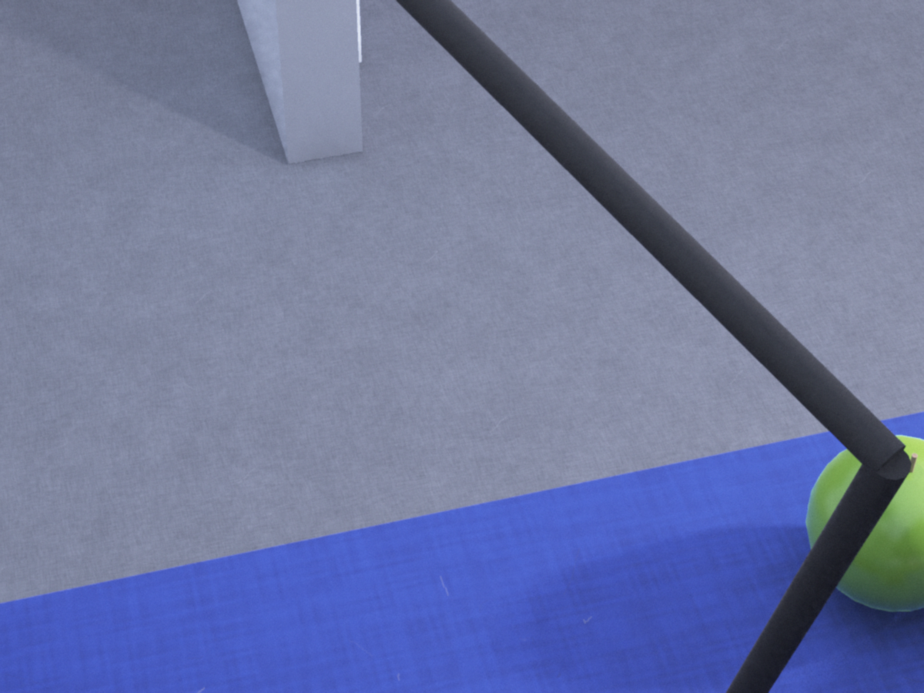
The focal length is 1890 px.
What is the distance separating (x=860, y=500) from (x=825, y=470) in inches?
12.74

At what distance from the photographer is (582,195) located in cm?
241.7

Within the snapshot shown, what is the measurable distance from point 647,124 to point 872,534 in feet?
5.751

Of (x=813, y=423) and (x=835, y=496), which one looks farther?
(x=813, y=423)

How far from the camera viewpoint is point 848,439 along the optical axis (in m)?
0.512

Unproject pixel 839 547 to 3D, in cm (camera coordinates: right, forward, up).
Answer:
(10.8, 54.1, -5.8)

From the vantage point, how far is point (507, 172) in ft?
8.023

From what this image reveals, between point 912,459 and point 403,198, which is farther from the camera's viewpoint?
point 403,198

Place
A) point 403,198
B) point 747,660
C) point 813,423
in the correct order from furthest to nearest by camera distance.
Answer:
1. point 403,198
2. point 813,423
3. point 747,660

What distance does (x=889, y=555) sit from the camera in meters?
0.803

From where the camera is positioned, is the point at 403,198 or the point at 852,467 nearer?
the point at 852,467

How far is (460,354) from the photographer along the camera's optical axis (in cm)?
222.2

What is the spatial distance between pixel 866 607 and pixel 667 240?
372mm

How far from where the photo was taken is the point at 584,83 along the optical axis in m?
2.573

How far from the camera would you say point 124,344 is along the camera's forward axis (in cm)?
223.0

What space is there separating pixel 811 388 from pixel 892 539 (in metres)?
0.307

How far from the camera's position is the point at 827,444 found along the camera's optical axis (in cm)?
91.7

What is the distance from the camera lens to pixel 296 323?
7.402 feet

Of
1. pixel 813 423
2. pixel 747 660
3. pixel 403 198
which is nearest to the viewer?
pixel 747 660

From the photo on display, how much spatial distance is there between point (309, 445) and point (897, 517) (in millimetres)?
1370

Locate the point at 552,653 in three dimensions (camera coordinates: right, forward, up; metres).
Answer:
(0.040, 0.833, -0.135)

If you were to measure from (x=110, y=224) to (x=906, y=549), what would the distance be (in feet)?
5.612

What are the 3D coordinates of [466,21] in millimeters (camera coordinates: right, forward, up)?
(1, 564, 97)
